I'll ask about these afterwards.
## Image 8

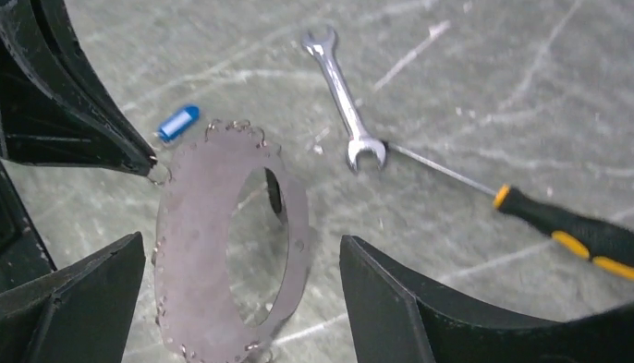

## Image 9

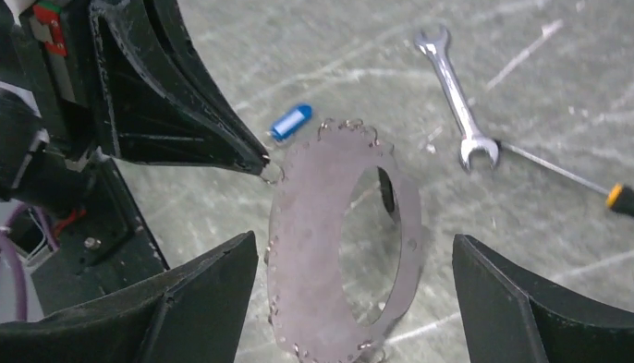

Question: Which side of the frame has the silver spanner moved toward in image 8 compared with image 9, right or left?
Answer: left

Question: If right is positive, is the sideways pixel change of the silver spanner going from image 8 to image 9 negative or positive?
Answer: positive

